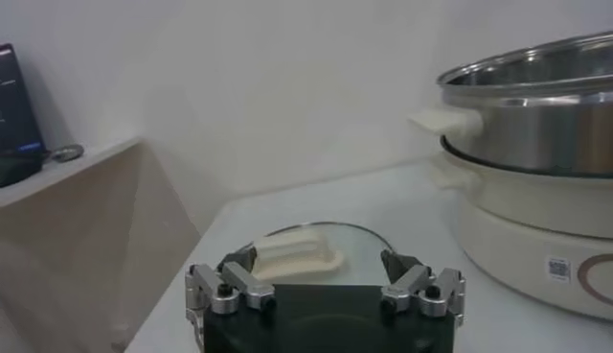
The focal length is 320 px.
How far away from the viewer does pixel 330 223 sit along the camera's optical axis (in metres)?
0.551

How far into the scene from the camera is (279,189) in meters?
0.753

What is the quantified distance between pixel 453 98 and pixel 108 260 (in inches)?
37.90

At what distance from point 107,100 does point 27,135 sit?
0.673 ft

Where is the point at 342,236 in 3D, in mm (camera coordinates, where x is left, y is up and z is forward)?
(-55, -94, 508)

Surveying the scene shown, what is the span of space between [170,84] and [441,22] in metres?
0.571

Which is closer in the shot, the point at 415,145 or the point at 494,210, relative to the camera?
the point at 494,210

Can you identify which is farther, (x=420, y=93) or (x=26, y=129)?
(x=26, y=129)

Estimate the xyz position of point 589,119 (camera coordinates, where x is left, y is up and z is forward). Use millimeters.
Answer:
(-197, 41, 218)

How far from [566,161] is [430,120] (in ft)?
0.382

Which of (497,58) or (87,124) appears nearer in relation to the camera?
(497,58)

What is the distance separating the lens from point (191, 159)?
29.47 inches

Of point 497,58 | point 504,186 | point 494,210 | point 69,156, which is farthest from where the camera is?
point 69,156

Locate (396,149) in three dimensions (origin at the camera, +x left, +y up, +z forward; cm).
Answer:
(-19.4, 6.4, 69.5)

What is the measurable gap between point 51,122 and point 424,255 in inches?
34.33

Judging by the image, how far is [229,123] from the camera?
0.707 meters

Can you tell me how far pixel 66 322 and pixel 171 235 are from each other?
20.97 inches

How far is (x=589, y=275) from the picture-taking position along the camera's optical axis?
0.861 feet

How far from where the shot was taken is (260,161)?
0.734 metres

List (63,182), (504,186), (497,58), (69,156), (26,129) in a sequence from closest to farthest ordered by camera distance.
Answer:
(504,186), (497,58), (69,156), (26,129), (63,182)

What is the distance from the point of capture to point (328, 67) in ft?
2.119

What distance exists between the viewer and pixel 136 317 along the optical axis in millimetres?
956

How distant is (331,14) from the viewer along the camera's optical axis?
61.0 centimetres
